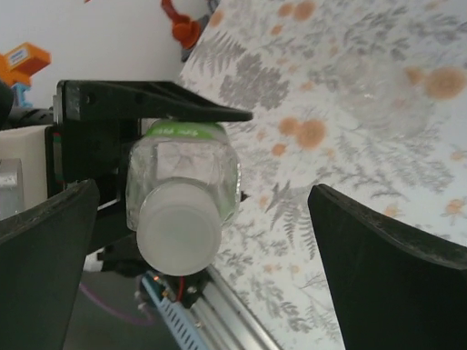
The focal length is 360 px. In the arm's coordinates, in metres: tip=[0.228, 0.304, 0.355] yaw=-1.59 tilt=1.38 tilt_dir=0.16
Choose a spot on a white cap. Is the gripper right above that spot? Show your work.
White cap: pixel (179, 221)
Where the gripper would land: (202, 188)
Error right in the image ≈ 0.002 m
Error up in the image ≈ -0.016 m
Image right, in the arm's axes = (cos(yaw), sin(yaw)) = (cos(-1.59), sin(-1.59)) = (-0.019, -1.000)
Image up, in the arm's axes = (-sin(yaw), cos(yaw)) = (1.000, -0.019)
Move = error right · image right + error up · image up = 0.002 · (-0.019, -1.000) + (-0.016) · (1.000, -0.019) = (-0.016, -0.002) m
Target = tip + move = (0.228, 0.304) + (-0.016, -0.002) = (0.212, 0.302) m
Length of the move = √((-0.016)² + (-0.002)²) = 0.016 m
Lined up (within 0.02 m)? 0.016 < 0.02, so yes
